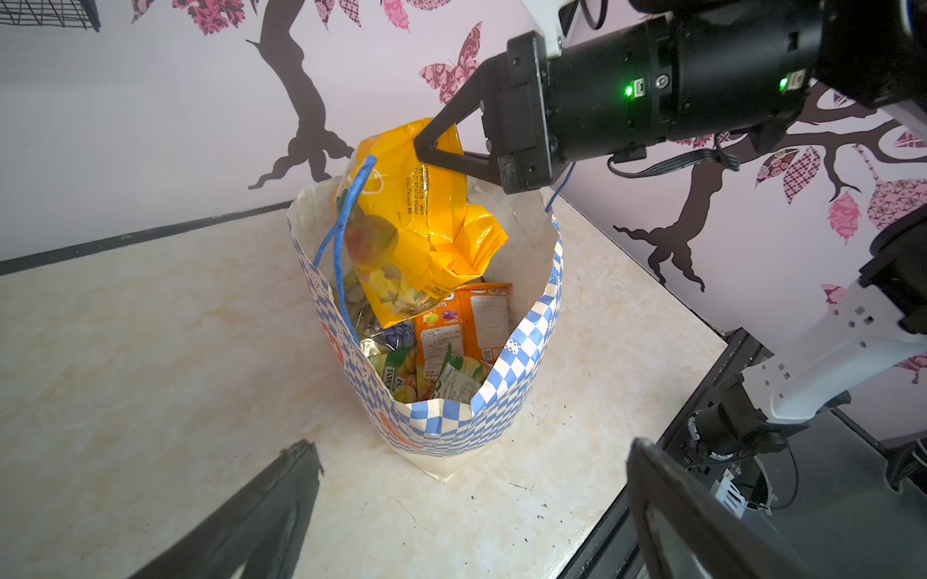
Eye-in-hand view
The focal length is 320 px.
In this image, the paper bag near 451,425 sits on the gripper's left.
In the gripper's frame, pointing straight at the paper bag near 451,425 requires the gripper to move down.
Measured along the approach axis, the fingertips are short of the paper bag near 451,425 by 9.1 centimetres.
